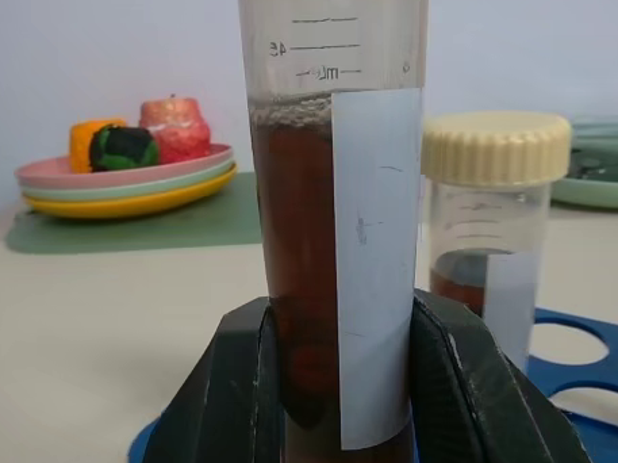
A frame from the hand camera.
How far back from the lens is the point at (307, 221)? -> Approximately 78 millimeters.
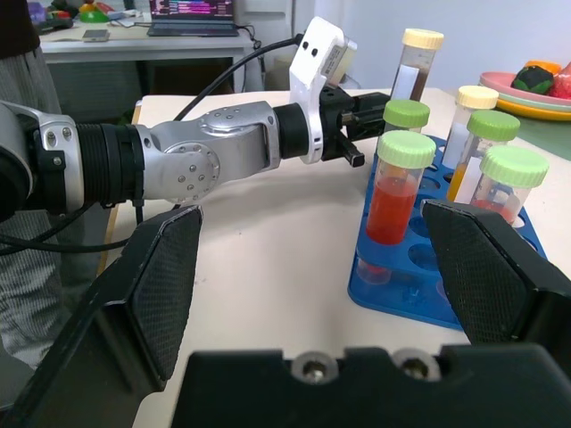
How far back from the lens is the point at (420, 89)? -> Approximately 330 millimeters.
